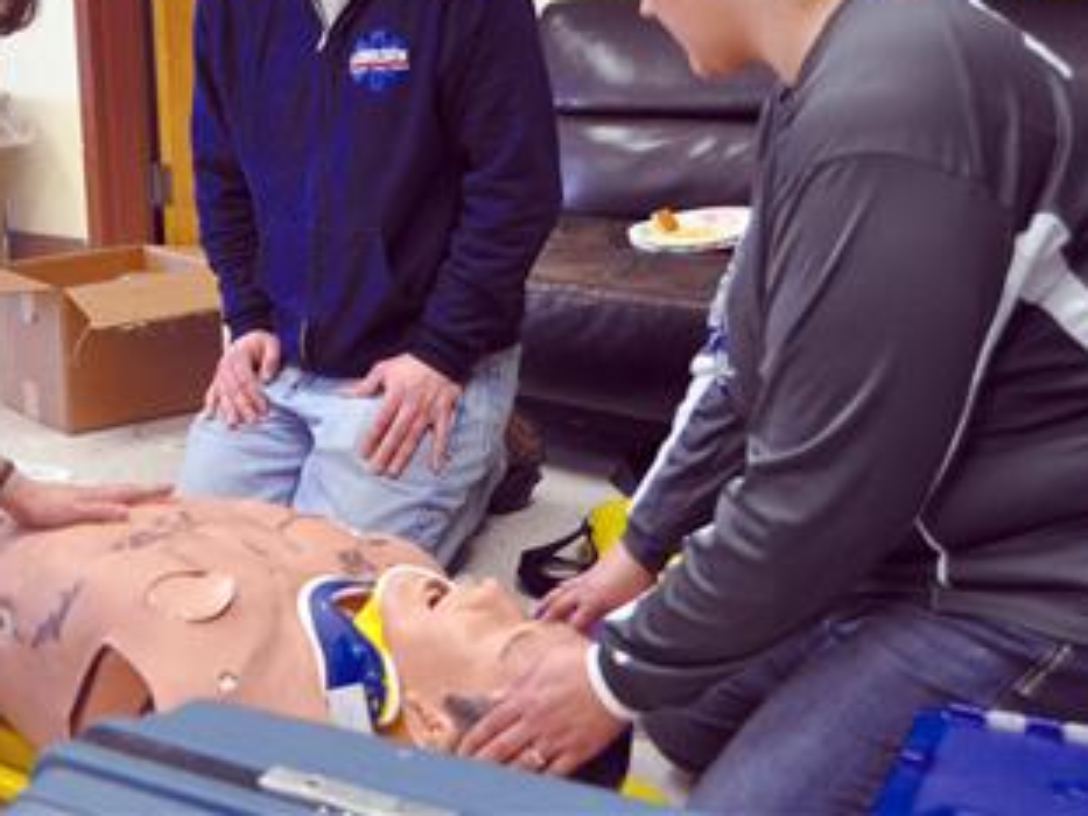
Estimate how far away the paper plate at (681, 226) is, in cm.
311.1
